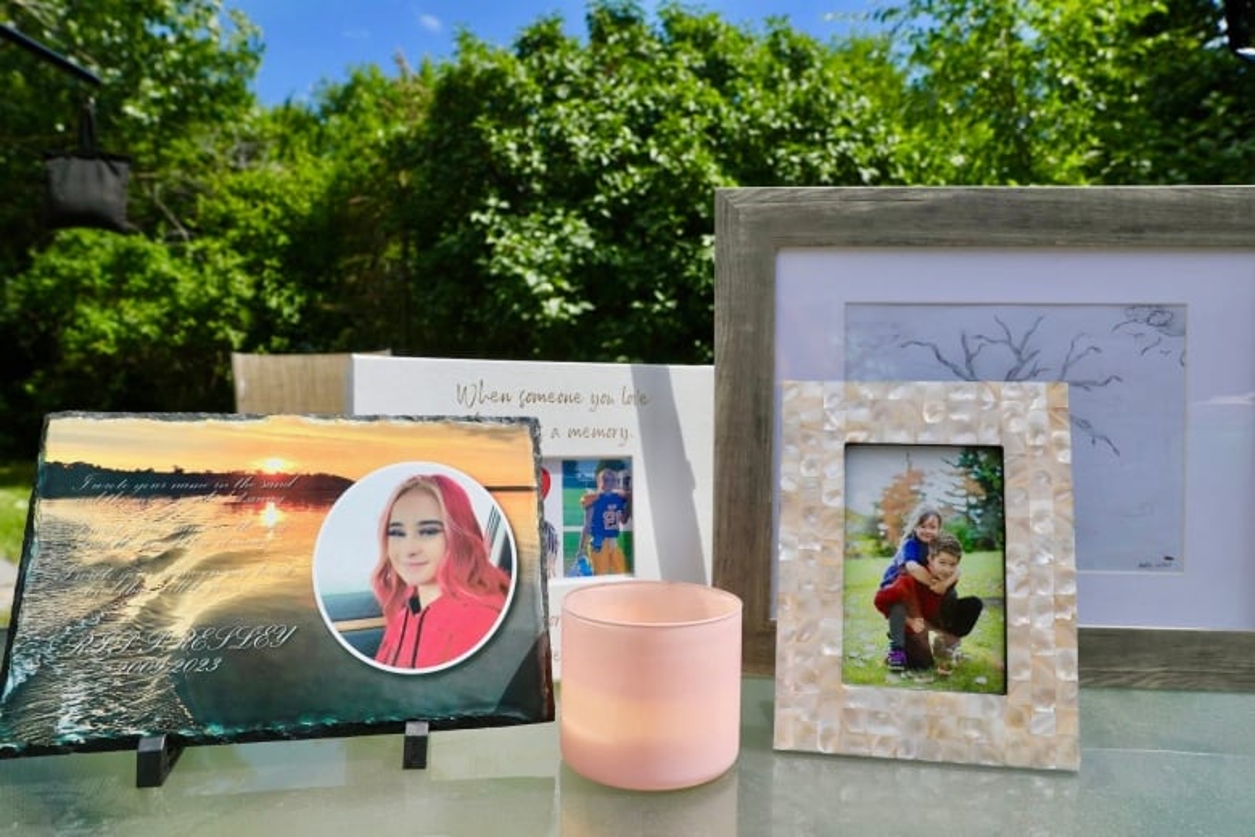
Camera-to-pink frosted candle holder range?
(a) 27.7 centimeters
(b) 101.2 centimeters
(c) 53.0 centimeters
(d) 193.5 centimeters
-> c
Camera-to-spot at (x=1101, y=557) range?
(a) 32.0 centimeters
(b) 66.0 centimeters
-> b
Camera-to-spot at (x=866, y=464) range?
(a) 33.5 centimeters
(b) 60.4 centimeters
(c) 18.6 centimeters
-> b
